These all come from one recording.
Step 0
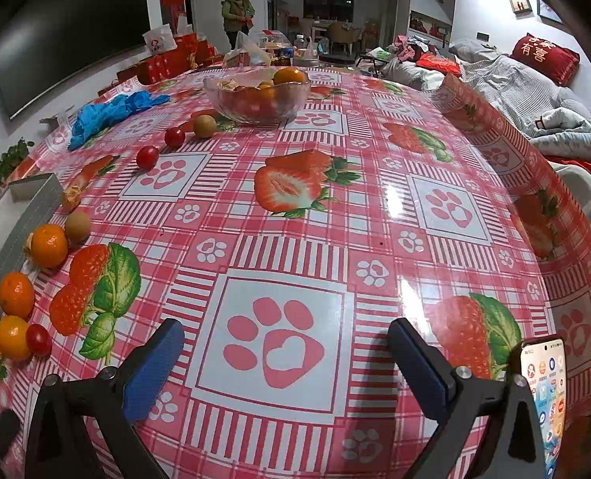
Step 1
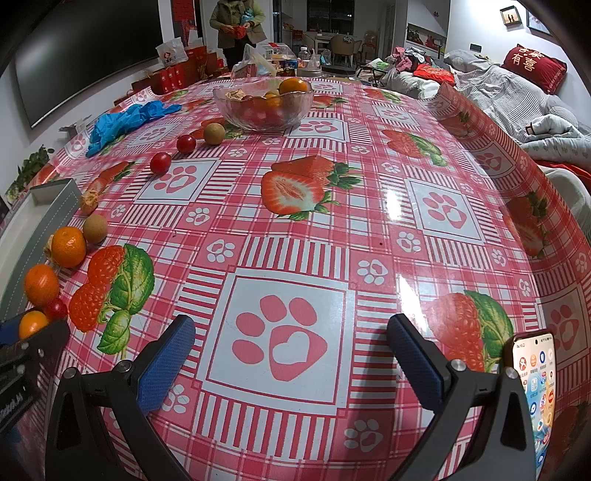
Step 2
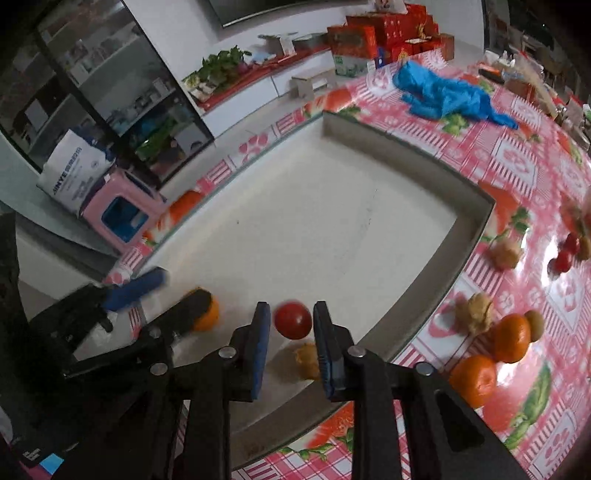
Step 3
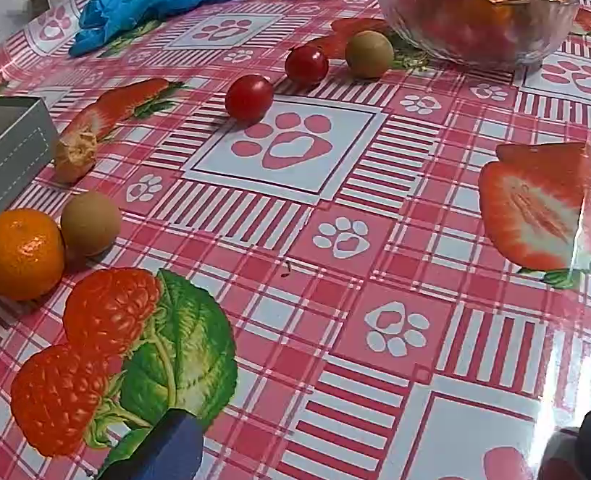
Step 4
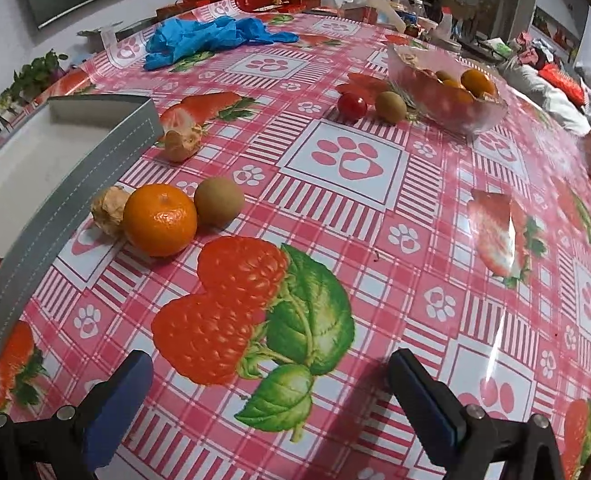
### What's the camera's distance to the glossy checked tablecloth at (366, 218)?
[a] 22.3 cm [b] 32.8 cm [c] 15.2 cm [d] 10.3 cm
[c] 15.2 cm

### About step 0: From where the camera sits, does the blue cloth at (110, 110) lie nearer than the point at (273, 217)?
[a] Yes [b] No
[b] No

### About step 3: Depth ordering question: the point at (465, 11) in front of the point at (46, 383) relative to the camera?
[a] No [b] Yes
[a] No

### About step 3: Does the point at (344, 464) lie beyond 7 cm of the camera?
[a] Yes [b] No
[a] Yes

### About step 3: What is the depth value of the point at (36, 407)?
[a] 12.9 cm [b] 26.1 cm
[a] 12.9 cm

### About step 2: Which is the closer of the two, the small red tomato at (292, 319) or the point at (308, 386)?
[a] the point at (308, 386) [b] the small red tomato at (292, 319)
[b] the small red tomato at (292, 319)

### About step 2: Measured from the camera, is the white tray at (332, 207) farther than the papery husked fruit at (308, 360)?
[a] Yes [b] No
[a] Yes

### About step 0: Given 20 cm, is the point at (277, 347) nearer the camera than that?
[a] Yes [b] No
[a] Yes

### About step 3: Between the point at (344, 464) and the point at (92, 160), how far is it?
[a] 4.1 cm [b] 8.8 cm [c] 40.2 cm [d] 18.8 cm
[d] 18.8 cm

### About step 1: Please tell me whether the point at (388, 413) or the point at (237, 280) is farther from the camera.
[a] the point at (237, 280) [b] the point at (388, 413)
[a] the point at (237, 280)

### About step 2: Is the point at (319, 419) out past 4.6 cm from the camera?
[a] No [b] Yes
[b] Yes

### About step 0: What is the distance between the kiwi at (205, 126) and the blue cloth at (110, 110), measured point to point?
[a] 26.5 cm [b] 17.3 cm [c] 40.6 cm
[a] 26.5 cm

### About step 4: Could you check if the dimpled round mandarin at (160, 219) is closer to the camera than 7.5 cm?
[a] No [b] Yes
[a] No

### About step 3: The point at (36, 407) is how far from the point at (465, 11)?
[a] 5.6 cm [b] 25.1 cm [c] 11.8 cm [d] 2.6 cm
[b] 25.1 cm

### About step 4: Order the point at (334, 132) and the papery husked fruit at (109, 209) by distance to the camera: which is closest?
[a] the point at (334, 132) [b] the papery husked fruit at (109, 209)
[b] the papery husked fruit at (109, 209)

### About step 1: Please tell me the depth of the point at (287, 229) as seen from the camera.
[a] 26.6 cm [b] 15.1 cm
[b] 15.1 cm

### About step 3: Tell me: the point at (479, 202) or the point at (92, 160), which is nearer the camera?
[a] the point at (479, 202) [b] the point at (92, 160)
[a] the point at (479, 202)

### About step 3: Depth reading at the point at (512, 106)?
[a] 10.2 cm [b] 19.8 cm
[b] 19.8 cm

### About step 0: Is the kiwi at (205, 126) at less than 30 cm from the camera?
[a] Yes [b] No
[a] Yes

